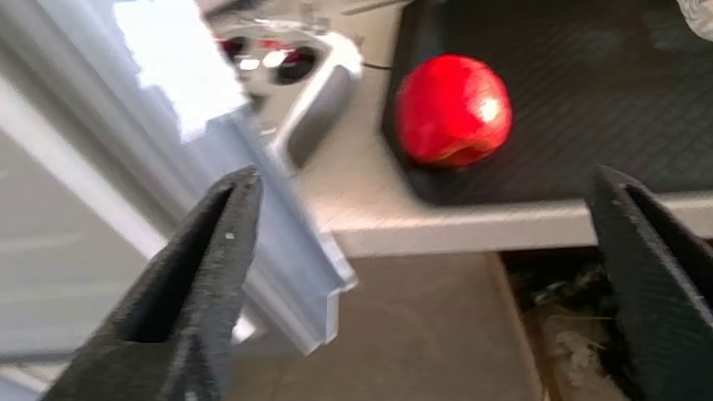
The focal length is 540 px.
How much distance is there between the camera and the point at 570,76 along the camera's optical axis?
433 mm

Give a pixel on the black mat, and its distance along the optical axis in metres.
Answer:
[679, 105], 0.381 metres

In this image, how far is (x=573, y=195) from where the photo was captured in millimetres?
362

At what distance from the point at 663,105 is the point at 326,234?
26.7 cm

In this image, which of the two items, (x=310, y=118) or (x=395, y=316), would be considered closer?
(x=310, y=118)

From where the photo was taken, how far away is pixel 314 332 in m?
0.404

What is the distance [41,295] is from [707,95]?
50.2cm

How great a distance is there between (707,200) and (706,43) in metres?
0.156

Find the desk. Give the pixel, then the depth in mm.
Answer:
(513,221), 368 mm

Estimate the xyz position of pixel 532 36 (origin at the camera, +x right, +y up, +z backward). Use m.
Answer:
(0.157, 0.147, -0.475)

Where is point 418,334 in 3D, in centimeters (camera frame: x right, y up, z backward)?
(14.7, -31.7, -129.1)

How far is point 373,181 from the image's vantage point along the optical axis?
16.89 inches

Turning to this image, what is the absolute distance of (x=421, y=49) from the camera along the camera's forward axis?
480mm

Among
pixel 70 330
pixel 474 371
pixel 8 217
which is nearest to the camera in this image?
pixel 8 217

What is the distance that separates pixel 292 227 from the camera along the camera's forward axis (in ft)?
1.212

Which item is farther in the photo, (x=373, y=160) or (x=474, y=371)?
(x=474, y=371)

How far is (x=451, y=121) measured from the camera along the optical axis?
0.357 m

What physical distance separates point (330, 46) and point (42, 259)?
0.905 ft

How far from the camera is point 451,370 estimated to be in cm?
121.6
